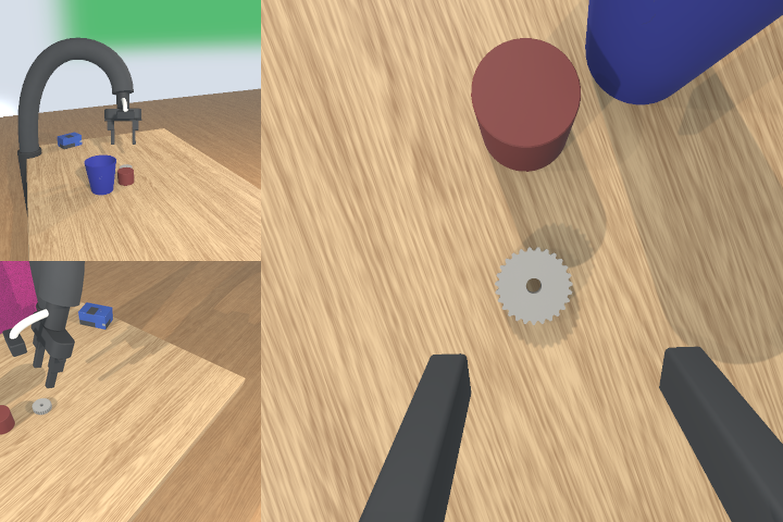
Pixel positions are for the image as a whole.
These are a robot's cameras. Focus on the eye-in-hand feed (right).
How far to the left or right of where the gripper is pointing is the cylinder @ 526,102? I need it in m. 0.012 metres to the left.
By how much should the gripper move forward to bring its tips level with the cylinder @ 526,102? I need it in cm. 7.9 centimetres.
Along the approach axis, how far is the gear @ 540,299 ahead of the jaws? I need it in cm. 7.1 centimetres.
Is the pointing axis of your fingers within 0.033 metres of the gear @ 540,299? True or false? True.
